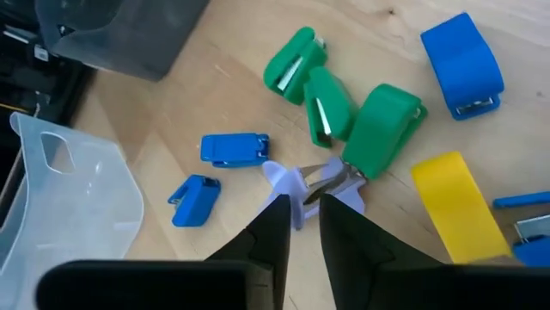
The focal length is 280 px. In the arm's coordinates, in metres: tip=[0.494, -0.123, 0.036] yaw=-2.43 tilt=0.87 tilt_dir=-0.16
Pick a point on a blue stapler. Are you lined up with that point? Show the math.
Blue stapler: at (461, 56)
Going straight down, the gripper lands at: (307, 207)
Error right in the image: about 0.060 m
Error up in the image: about 0.050 m
Image right, in the arm's axes = (cos(yaw), sin(yaw)) = (cos(-2.43), sin(-2.43)) = (-0.757, -0.653)
Image up, in the arm's axes = (-sin(yaw), cos(yaw)) = (0.653, -0.757)
Move = error right * image right + error up * image up = 0.060 * (-0.757, -0.653) + 0.050 * (0.653, -0.757) = (-0.013, -0.077) m
Goal = tip + move = (0.494, -0.123) + (-0.013, -0.077) = (0.481, -0.200) m
Length of the move = sqrt((-0.013)^2 + (-0.077)^2) = 0.078 m
Lined up (within 0.02 m)? 0.078 >= 0.02, so no
